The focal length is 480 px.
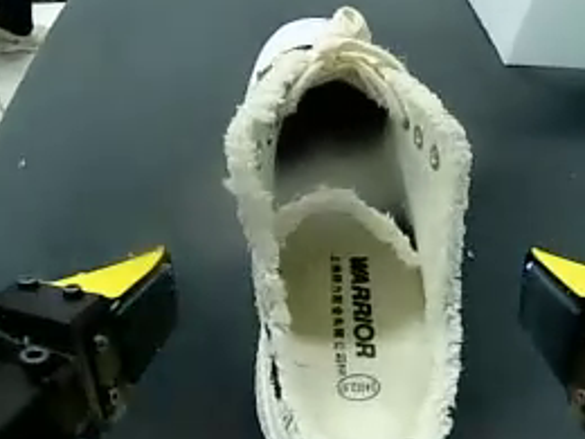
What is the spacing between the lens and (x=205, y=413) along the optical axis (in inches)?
7.94

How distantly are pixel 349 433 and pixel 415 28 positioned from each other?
31.8 centimetres

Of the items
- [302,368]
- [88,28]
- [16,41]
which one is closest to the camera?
[302,368]

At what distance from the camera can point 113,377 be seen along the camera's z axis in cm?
9.0

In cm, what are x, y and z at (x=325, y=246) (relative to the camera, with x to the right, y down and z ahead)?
(1.5, 1.3, 22.5)

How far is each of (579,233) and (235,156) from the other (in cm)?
22.5

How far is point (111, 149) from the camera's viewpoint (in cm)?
27.7

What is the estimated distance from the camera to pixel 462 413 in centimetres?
20.4

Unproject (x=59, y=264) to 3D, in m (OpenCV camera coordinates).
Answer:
(-0.124, 0.031, 0.234)

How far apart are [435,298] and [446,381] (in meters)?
0.033

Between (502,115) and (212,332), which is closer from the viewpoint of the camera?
(212,332)

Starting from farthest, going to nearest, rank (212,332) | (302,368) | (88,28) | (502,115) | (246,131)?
(88,28) > (502,115) > (212,332) > (302,368) > (246,131)

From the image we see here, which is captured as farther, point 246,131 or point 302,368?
point 302,368

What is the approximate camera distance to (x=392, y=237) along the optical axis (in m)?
0.189

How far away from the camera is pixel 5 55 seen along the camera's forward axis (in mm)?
1380

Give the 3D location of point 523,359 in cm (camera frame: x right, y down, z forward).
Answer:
(11.3, 7.8, 21.7)

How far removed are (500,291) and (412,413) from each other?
10.1cm

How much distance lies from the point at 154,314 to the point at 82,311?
0.104 ft

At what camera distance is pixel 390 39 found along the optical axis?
35.1cm

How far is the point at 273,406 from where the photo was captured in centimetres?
17.1

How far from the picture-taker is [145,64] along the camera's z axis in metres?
0.320

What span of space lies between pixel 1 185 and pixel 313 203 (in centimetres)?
20.7

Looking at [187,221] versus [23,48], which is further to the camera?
[23,48]
